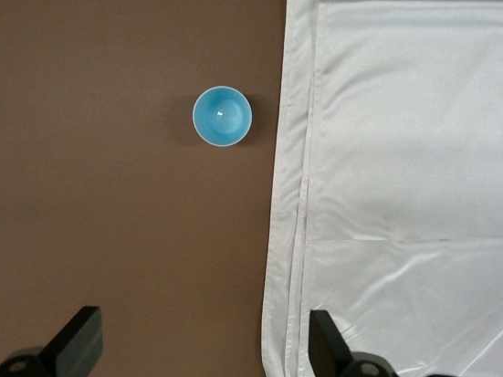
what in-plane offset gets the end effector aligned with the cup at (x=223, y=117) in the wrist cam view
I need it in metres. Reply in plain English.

Correction is 0.002 m right and 0.141 m up.

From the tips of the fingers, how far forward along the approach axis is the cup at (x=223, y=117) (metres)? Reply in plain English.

I'd say 0.378 m.

